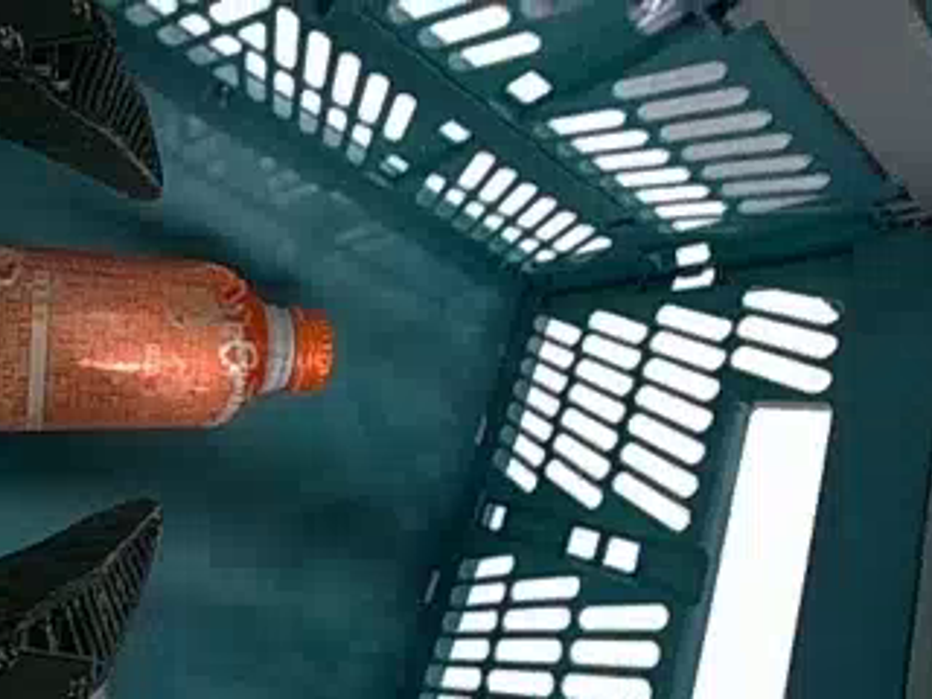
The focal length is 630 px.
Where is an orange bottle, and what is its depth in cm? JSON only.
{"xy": [109, 342], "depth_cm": 21.0}
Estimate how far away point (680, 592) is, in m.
0.239
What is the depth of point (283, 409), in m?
0.318
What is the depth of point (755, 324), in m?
0.257
